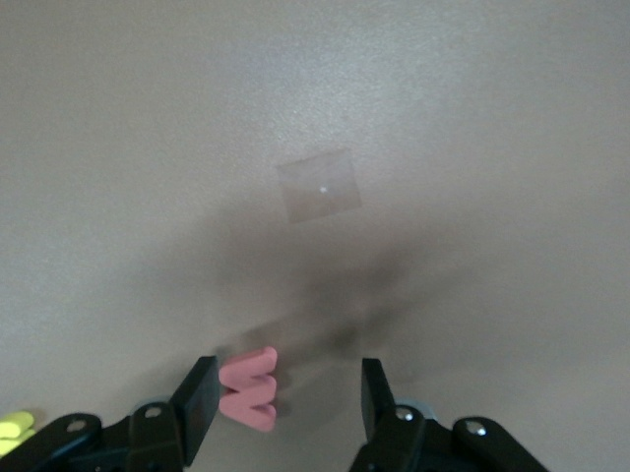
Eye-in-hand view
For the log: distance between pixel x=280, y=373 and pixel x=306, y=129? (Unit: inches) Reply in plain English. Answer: Roughly 4.1 inches in a straight line.
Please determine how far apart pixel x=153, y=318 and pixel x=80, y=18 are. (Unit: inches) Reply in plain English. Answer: It's about 4.9 inches.
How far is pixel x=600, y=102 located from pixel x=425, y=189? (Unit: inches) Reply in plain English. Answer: Best guess: 2.8 inches.
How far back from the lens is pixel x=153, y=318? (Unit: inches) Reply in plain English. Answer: Around 6.6 inches.
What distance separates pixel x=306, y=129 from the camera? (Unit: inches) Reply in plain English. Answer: Around 5.9 inches.
